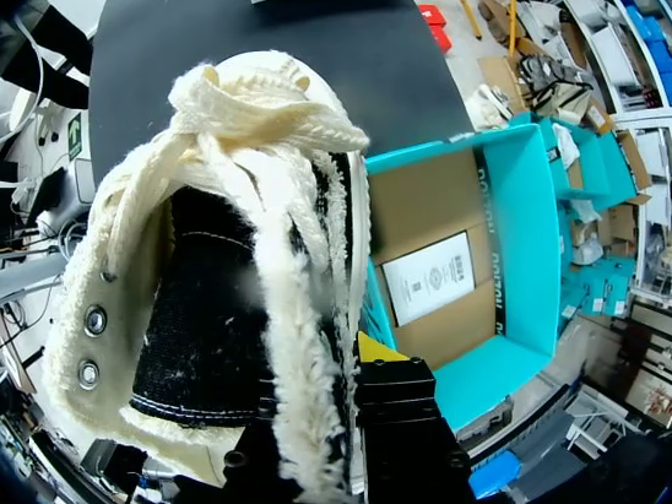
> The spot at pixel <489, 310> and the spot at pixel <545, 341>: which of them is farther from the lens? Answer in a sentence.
Between the spot at pixel <489, 310> and the spot at pixel <545, 341>, the more distant from the lens is the spot at pixel <489, 310>.
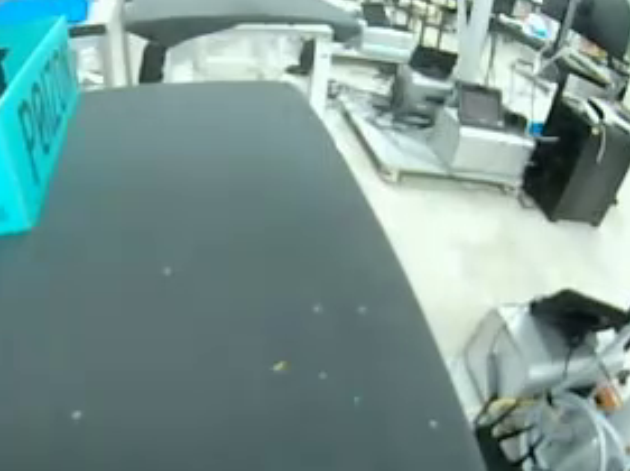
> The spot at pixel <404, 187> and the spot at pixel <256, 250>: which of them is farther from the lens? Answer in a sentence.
Between the spot at pixel <404, 187> and the spot at pixel <256, 250>, the more distant from the lens is the spot at pixel <404, 187>.
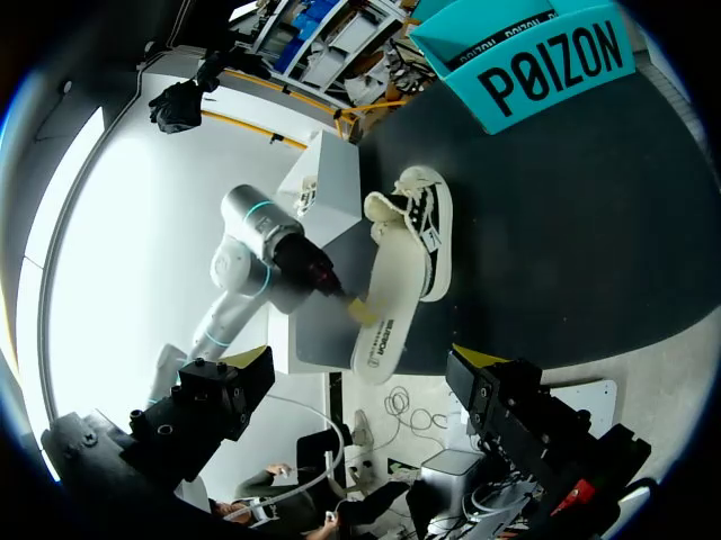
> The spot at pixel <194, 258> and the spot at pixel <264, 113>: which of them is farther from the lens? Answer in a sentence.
Between the spot at pixel <194, 258> and the spot at pixel <264, 113>, the more distant from the lens is the spot at pixel <264, 113>.
